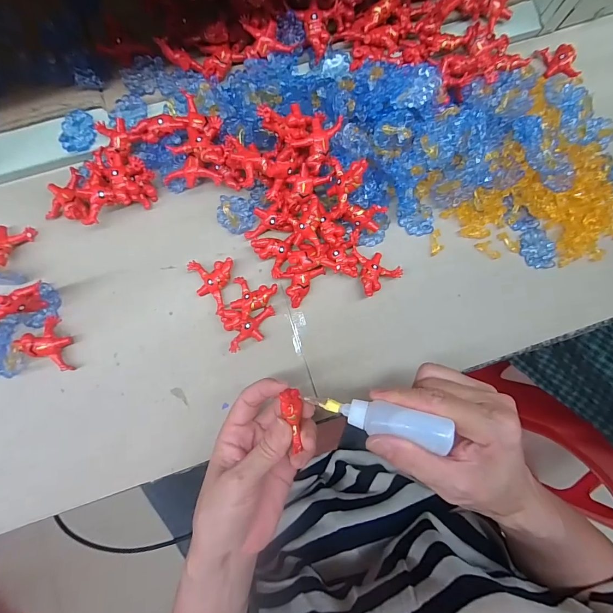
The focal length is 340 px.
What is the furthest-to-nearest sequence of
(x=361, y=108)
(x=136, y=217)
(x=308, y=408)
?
1. (x=136, y=217)
2. (x=361, y=108)
3. (x=308, y=408)

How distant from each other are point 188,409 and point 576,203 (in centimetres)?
39.6

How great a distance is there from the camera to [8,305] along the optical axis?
0.27 m

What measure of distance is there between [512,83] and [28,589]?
1.45 metres

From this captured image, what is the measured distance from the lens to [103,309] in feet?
1.01

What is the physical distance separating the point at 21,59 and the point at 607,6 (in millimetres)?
545

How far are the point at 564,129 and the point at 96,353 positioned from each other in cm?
47.7

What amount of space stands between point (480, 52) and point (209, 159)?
0.27 m

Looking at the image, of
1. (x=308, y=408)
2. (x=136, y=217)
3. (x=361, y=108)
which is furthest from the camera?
(x=136, y=217)

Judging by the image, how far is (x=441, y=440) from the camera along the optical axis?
20.0 cm

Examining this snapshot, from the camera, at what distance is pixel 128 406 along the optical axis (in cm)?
30.1

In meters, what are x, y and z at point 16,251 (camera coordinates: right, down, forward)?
(-0.257, -0.048, 0.307)

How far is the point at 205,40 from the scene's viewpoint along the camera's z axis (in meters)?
0.30

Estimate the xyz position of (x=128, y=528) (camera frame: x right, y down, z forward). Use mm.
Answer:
(-330, 412, 649)

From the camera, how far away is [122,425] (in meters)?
0.30

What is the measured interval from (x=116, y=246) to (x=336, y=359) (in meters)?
0.23

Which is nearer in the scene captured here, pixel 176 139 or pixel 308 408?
pixel 308 408

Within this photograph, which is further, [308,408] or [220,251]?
[220,251]

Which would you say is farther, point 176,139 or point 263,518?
point 176,139

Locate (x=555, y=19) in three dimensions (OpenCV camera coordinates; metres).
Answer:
(0.237, -0.273, 0.318)

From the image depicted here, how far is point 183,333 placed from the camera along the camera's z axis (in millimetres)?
307

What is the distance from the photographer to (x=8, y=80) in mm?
298

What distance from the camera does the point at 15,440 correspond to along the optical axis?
0.30 meters
